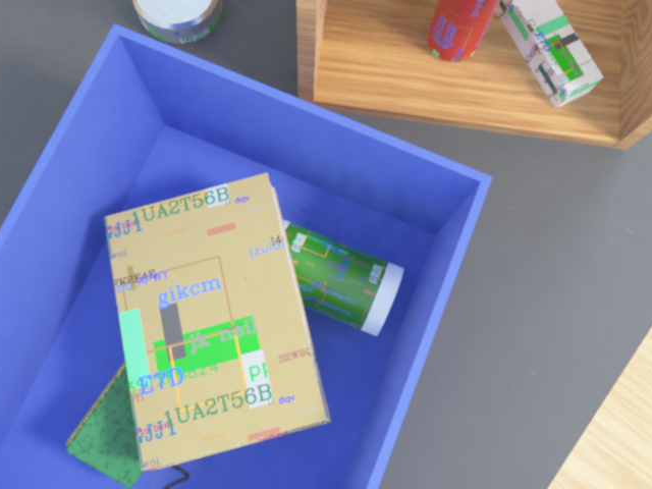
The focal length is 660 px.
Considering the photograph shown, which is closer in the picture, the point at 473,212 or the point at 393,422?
the point at 393,422

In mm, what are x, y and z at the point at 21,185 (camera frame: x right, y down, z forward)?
(-288, -56, 637)

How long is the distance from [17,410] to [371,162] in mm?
375

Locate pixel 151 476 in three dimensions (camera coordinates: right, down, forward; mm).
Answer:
(-152, 202, 580)

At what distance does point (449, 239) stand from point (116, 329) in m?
0.313

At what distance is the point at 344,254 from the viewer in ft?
1.866

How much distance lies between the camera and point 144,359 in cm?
50.9

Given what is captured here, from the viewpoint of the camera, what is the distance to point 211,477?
0.581 meters

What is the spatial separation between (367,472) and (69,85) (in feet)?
1.545

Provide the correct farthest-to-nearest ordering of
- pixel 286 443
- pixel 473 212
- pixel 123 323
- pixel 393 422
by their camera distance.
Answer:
1. pixel 286 443
2. pixel 123 323
3. pixel 473 212
4. pixel 393 422

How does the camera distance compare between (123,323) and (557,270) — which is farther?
(557,270)

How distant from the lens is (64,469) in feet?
1.900

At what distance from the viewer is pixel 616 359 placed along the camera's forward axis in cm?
61.9

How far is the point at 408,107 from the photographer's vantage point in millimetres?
652

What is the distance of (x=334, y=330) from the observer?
61.3 cm

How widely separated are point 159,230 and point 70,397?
0.181 m

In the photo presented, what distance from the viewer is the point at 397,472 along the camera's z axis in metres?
0.590
